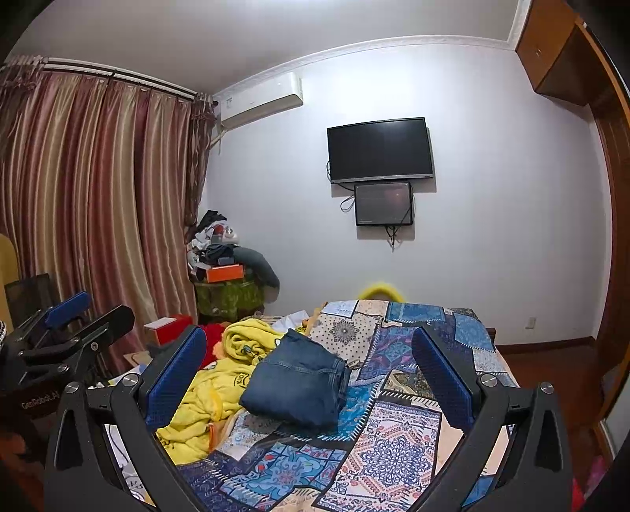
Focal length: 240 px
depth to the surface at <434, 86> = 125.5 cm
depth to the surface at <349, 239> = 173.4 cm
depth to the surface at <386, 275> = 165.9 cm
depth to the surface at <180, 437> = 40.6 cm
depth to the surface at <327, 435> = 40.9 cm
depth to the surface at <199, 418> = 47.2 cm
